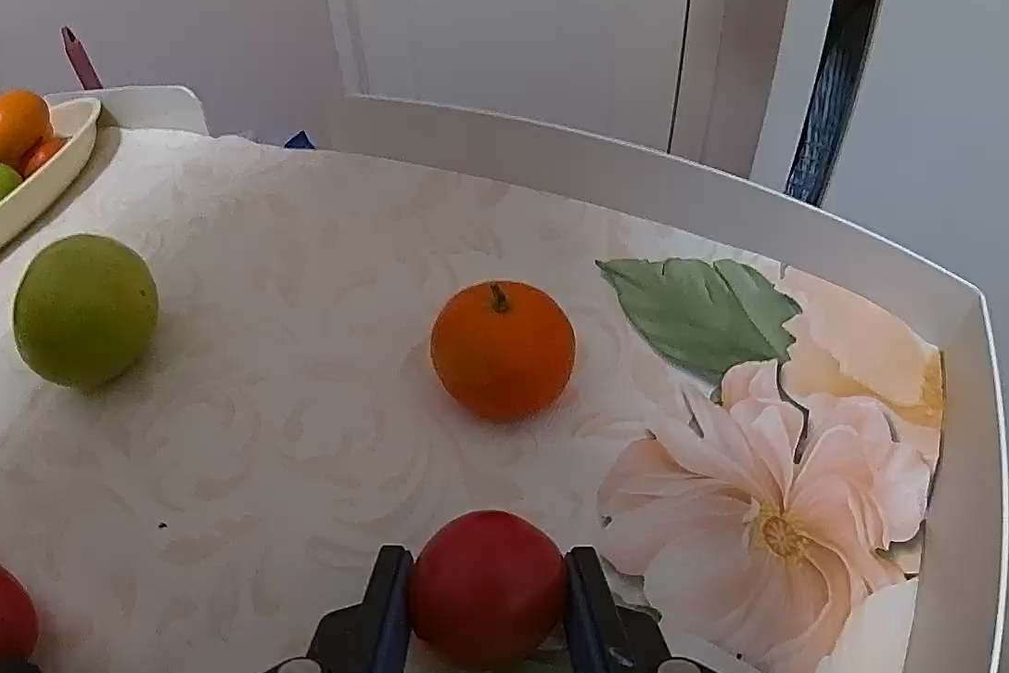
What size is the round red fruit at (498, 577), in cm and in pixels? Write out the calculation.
Physical span ~ 3.3 cm
Opposite edges: (428, 649), (544, 532)
Span in the image = sqrt((544 - 428)**2 + (649 - 532)**2) = 165 px
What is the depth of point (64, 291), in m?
0.139
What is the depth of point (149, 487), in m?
0.148
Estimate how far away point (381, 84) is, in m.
1.182
